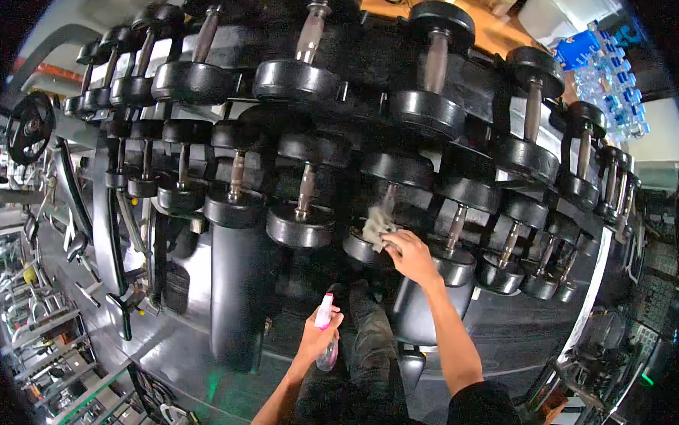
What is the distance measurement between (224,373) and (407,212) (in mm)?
1134

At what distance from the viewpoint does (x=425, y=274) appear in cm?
43.5

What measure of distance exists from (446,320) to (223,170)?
74.0cm

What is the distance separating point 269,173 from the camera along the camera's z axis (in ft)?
2.15

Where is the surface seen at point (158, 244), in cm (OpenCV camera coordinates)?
(-122.5, 20.0, 122.2)

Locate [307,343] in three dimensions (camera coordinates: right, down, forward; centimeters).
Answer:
(-6.5, 26.6, 41.8)

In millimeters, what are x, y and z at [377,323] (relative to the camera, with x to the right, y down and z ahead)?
(136, 390, 753)

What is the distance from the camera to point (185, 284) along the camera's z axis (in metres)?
1.29

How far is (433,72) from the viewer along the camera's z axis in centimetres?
30.6

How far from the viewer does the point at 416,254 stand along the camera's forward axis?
457 millimetres

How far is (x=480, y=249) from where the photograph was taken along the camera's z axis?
2.185ft

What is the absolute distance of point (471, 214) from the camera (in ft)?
2.12

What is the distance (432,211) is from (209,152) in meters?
0.72

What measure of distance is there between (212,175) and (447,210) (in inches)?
29.28

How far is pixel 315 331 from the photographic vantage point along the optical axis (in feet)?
1.41

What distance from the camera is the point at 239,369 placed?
0.86 m
